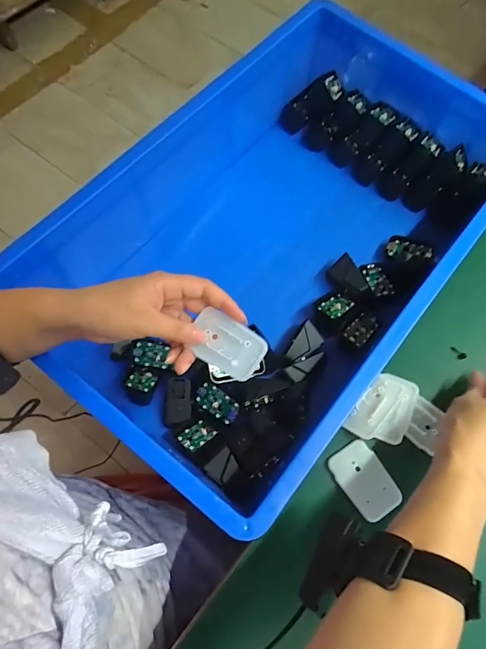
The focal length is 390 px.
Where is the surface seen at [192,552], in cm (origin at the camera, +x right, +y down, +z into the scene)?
(-6.0, 27.5, 44.4)

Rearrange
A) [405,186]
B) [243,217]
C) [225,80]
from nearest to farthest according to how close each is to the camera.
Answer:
[225,80] < [405,186] < [243,217]

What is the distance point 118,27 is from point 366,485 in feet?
6.21

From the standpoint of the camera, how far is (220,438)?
0.47 m

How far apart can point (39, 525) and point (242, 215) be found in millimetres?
551

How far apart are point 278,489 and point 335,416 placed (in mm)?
92

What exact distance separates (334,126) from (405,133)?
0.361 feet

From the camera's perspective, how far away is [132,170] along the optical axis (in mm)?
487

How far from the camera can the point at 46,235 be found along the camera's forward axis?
1.502 feet

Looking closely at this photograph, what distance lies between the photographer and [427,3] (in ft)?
5.07

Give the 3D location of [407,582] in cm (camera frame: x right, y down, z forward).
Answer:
(10.1, 15.8, 21.9)

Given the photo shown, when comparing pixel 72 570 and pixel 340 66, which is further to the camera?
pixel 340 66

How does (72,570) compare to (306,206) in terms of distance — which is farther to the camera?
(306,206)

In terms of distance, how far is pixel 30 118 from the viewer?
4.669ft

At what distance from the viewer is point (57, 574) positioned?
217mm

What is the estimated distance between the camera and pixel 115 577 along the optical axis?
34.4 centimetres

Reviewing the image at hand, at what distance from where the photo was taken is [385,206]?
2.090ft

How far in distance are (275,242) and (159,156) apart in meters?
0.24

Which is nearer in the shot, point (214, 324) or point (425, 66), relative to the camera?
point (214, 324)

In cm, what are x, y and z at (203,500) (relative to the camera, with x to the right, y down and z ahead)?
(-3.6, 16.3, 34.5)

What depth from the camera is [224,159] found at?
2.055 ft

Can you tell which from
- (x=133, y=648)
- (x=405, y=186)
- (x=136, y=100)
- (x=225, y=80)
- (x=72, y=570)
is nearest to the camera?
(x=72, y=570)

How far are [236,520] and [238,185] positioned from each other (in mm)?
517
